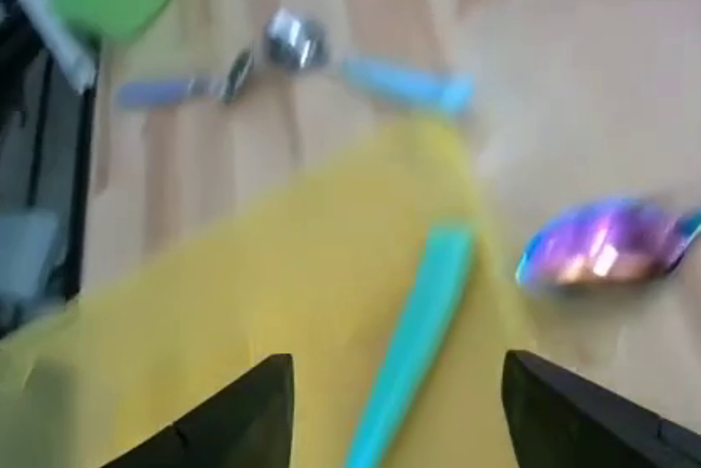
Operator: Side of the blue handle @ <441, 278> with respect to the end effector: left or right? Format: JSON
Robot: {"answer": "right"}
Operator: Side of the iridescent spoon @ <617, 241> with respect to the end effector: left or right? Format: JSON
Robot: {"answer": "right"}
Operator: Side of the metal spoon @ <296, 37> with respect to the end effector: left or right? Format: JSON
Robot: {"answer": "left"}
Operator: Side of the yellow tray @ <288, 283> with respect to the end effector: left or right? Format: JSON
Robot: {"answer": "left"}
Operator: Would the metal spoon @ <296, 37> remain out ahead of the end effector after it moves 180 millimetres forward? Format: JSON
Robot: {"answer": true}
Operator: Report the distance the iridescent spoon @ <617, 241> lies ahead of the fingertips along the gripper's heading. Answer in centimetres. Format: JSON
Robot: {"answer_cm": 7.5}
